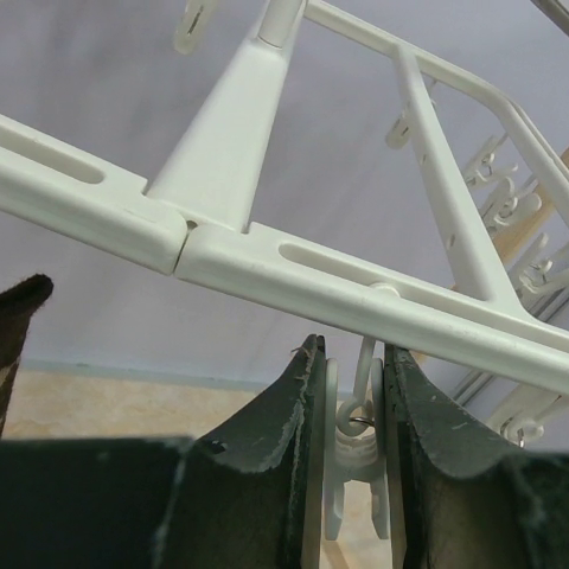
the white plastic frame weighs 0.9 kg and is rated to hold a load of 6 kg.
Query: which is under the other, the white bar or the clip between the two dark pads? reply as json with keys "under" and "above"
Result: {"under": "clip", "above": "white bar"}
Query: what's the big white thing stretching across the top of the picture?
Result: a clothes drying hanger
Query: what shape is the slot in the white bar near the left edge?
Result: long with rounded ends
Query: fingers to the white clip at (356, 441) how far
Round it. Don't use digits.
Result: Three centimetres.
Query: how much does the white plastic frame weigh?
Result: the white plastic frame weighs 0.9 kg.
